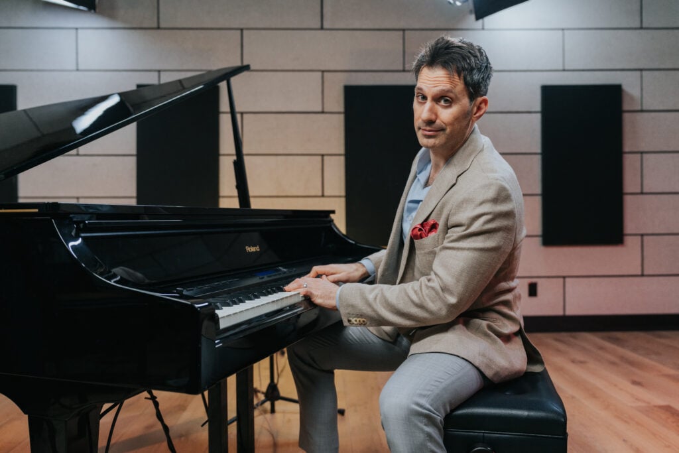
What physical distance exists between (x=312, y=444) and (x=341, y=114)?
2842 mm

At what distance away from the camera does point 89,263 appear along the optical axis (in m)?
1.06

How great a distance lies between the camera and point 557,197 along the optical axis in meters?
4.10

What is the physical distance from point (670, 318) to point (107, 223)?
14.8ft

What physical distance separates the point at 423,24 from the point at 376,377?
2688 mm

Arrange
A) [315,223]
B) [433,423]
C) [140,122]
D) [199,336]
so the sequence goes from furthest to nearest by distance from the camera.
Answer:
[140,122] → [315,223] → [433,423] → [199,336]

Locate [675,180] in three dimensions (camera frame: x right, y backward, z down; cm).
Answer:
(274, -414, -37)

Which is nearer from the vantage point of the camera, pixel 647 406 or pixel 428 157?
pixel 428 157

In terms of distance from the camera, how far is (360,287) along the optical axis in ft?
4.54

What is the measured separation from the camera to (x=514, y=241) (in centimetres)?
136

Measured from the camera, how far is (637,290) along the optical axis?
4148 mm

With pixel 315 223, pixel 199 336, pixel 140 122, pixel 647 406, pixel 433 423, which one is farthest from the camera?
pixel 140 122

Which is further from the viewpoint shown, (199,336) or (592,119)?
(592,119)

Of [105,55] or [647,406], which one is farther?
[105,55]

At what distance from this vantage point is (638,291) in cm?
415

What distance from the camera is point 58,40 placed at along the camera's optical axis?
3883mm

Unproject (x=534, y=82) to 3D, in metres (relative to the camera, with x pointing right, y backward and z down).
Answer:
(1.56, -4.05, -1.15)

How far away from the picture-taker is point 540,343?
3.82m

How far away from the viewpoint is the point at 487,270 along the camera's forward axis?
1.27 metres

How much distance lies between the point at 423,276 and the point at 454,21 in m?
3.21

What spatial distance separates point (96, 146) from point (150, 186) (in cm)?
52

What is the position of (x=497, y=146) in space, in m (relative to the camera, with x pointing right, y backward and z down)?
(1.27, -4.07, -0.64)

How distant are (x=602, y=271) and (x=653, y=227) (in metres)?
0.56
